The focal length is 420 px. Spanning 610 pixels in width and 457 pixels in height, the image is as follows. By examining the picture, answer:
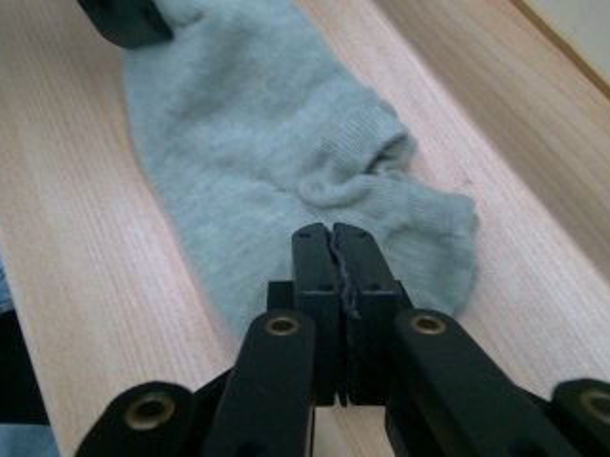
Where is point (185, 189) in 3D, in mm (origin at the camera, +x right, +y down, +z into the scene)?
(-41, -14, 143)

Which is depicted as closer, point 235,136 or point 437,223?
point 437,223

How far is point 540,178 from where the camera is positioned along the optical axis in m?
0.14

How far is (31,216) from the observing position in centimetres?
15.2

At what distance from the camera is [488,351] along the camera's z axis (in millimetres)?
126

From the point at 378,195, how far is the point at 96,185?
104 mm

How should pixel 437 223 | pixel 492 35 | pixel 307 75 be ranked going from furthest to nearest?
1. pixel 492 35
2. pixel 307 75
3. pixel 437 223

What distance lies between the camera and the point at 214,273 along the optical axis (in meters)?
0.13

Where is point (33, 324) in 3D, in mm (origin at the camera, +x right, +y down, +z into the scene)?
(-94, 33, 139)

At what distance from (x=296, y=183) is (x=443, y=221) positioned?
4.7 cm

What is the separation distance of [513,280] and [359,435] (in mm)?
67

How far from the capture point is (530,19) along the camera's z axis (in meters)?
0.16

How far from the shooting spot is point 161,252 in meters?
0.14

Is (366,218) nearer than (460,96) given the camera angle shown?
Yes

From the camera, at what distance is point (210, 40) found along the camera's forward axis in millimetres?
140

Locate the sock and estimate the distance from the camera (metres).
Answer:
[271,162], 0.137 metres

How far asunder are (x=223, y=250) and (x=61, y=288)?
0.06 metres

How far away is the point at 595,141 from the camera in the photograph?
0.14m
